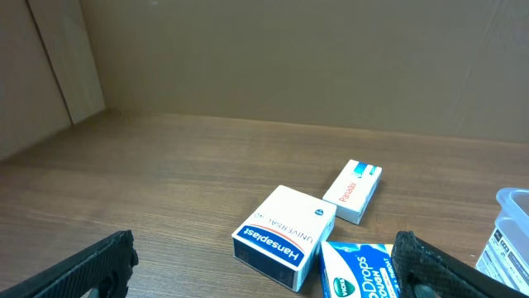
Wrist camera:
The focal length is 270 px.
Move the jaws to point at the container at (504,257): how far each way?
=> 20.4 centimeters to the right, 11.0 centimeters down
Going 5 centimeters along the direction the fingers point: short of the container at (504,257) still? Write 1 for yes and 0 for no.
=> 1
